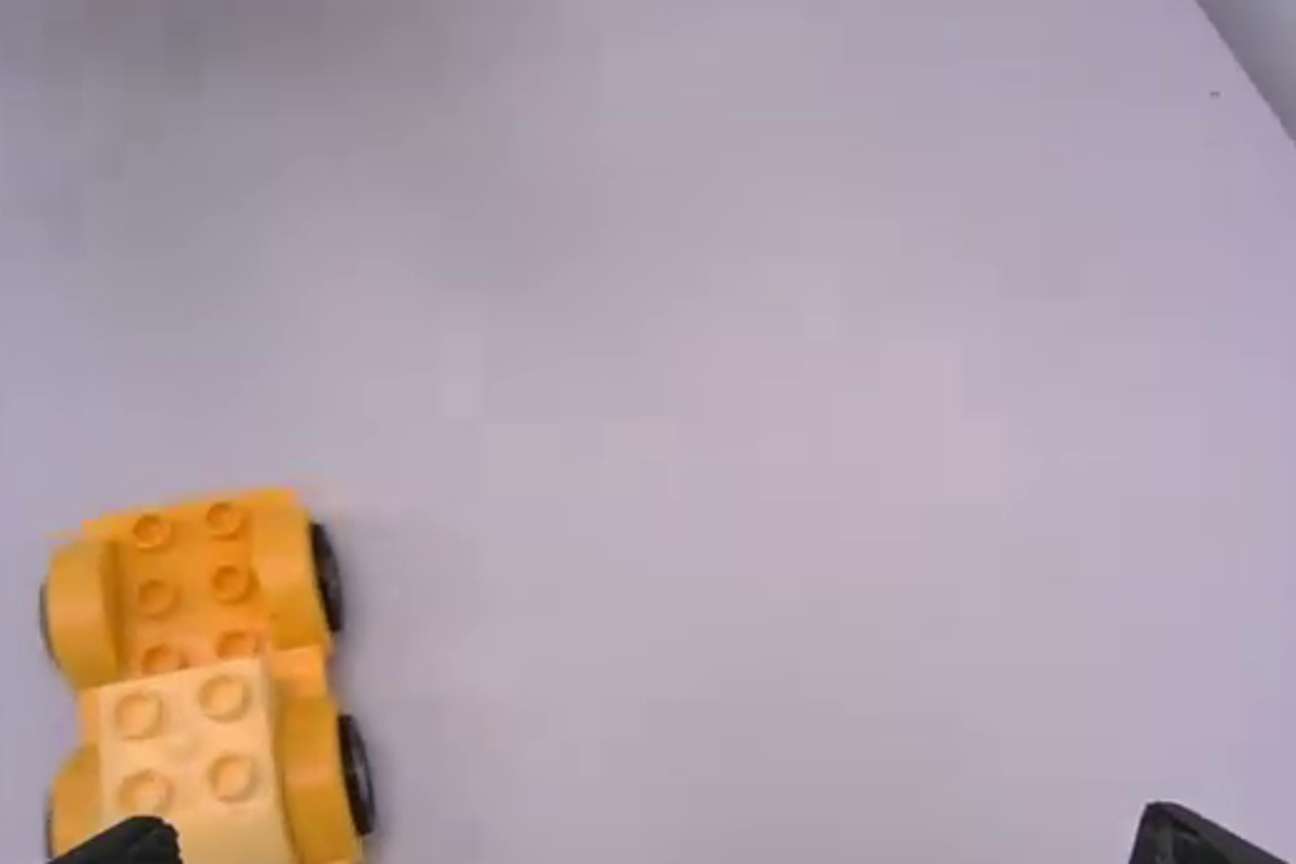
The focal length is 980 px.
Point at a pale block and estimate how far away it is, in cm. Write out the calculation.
Location: (201, 775)
Edge pixels: (103, 812), (278, 783)
Span in the image = √((278 − 103)² + (812 − 783)²) = 177 px
True span ≈ 3.2 cm
Distance from the camera = focal length × true span ÷ span in the image = 980 × 3.2 ÷ 177 = 17.7 cm
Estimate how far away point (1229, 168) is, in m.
0.360
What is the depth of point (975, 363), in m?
0.304
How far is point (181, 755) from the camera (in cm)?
18.8
